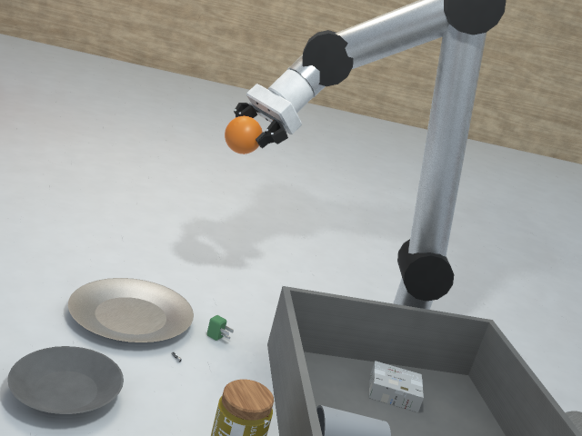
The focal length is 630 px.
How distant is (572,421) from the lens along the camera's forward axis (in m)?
0.92

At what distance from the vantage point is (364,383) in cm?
107.9

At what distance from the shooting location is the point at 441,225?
1114 millimetres

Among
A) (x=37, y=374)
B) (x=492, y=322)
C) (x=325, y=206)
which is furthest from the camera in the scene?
(x=325, y=206)

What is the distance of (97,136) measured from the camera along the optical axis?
6.743 feet

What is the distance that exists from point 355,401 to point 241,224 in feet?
2.33

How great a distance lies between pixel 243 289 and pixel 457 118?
552 millimetres

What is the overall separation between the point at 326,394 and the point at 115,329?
1.200 feet

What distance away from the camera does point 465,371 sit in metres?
1.18

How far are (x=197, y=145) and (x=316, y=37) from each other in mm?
1212

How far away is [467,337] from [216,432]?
1.855 feet

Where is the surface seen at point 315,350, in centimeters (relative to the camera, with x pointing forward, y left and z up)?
(112.9, -4.3, -23.7)

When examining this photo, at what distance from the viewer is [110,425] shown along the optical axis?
0.85 m

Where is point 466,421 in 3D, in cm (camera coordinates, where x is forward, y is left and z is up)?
(104.5, -29.2, -33.9)

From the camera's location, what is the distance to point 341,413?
0.87 meters

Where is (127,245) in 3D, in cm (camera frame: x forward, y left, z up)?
(136.5, 35.4, -6.0)

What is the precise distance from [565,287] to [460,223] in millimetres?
429

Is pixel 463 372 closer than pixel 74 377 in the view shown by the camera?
No

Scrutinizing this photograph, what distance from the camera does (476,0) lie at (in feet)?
3.19

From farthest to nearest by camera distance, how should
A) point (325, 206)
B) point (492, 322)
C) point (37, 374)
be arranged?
1. point (325, 206)
2. point (492, 322)
3. point (37, 374)

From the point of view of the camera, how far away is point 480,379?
3.747ft

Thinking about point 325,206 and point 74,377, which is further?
point 325,206
